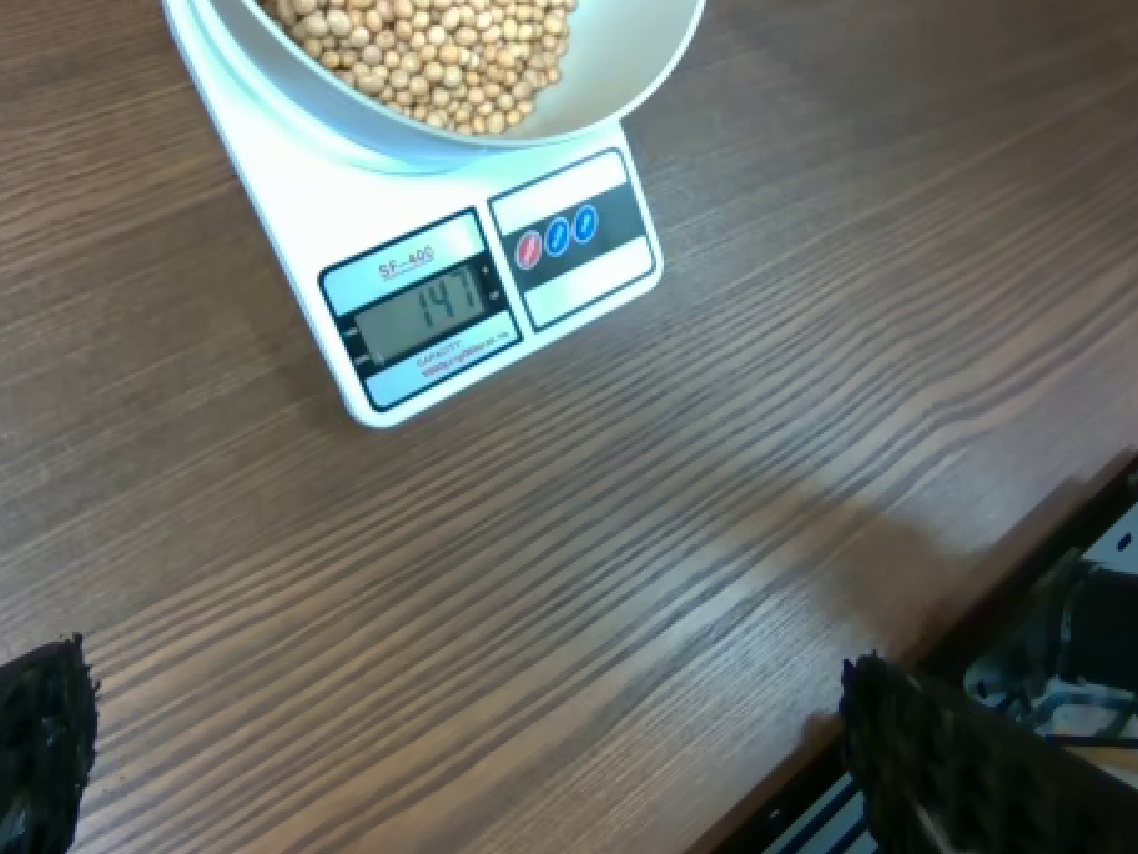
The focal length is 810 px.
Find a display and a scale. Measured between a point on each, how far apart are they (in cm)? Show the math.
Display: pixel (440, 305), depth ~ 30.1 cm
Scale: pixel (462, 263), depth ~ 30.3 cm
Offset across the image ~ 1.8 cm
Depth offset = 30.3 - 30.1 = 0.2 cm
Total distance = sqrt(offset across the image**2 + depth offset**2) = sqrt(1.8**2 + 0.2**2) = 1.8 cm
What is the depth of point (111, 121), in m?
0.271
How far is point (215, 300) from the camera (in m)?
0.285
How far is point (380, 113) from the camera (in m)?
0.204
